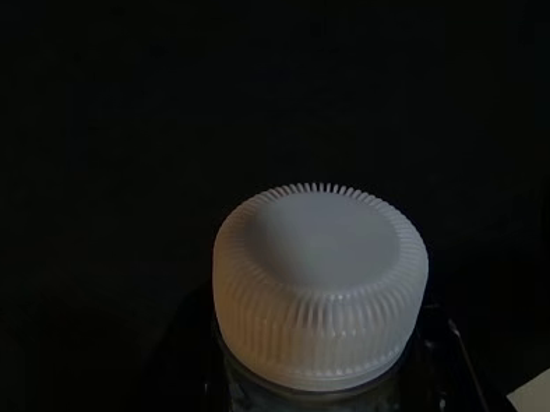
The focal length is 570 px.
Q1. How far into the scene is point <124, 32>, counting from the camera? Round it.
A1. 60 cm

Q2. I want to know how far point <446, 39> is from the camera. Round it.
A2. 63 cm

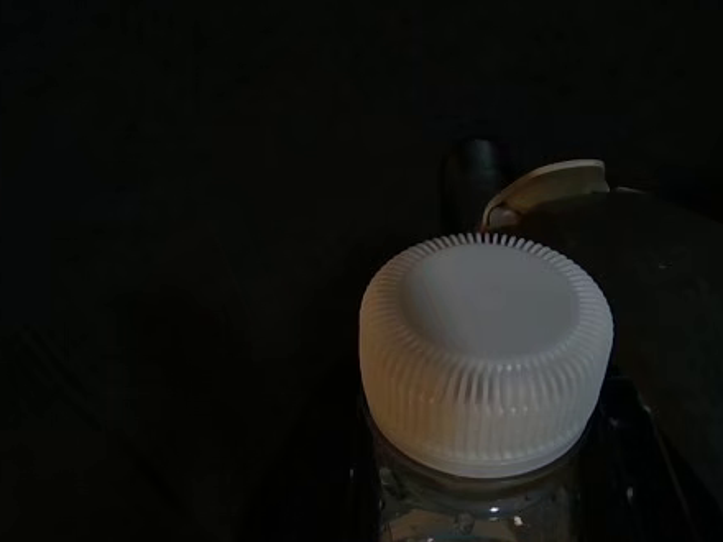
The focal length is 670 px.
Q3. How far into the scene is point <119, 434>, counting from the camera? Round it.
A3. 64 cm

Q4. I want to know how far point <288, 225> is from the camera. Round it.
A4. 60 cm

